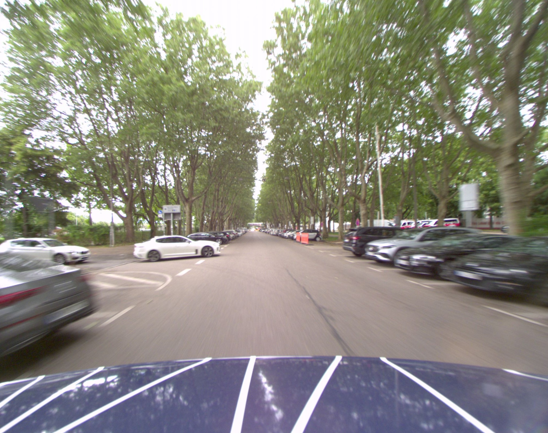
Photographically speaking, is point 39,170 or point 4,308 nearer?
point 4,308

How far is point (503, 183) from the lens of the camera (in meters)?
10.9

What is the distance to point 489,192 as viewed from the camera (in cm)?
4263

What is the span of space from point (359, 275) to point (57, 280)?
8.37 meters

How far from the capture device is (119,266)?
12.6 meters

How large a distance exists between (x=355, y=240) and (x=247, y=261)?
5.47m

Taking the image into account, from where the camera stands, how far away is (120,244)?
26740mm

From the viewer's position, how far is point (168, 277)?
8.91m

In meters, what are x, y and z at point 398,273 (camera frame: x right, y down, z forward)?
(4.51, 2.11, 9.62)

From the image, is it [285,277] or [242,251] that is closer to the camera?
[285,277]

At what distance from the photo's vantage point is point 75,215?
38439 millimetres

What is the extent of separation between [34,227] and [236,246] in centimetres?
2062

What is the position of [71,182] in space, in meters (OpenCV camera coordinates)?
(-21.67, -3.58, 25.49)

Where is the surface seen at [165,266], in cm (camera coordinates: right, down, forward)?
(-542, 248, 1200)

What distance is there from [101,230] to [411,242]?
91.6 feet

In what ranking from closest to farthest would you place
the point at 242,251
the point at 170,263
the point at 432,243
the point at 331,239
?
the point at 432,243
the point at 170,263
the point at 242,251
the point at 331,239

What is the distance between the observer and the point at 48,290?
9.78 feet

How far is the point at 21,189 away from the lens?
22.9m

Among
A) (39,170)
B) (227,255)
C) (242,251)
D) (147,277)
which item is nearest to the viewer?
(147,277)

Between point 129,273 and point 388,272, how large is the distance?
10375mm

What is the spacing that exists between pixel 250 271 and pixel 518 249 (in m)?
7.61

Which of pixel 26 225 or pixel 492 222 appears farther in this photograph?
pixel 492 222

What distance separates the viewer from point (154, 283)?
7841 millimetres
